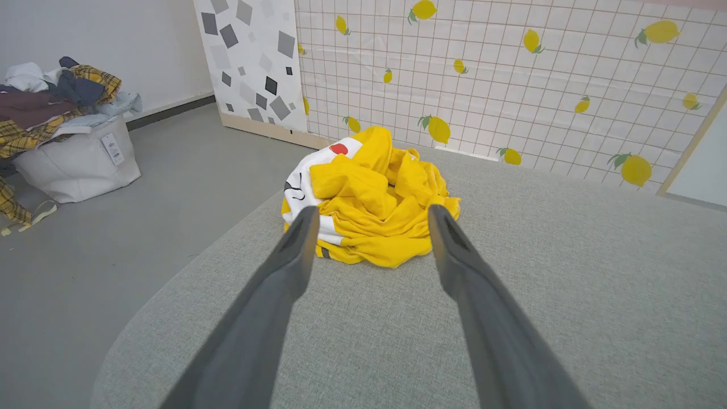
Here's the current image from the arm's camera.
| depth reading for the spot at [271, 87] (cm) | 121.1 |
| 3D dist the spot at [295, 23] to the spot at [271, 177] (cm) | 58.3 |
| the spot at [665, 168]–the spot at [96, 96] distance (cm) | 177.8 |
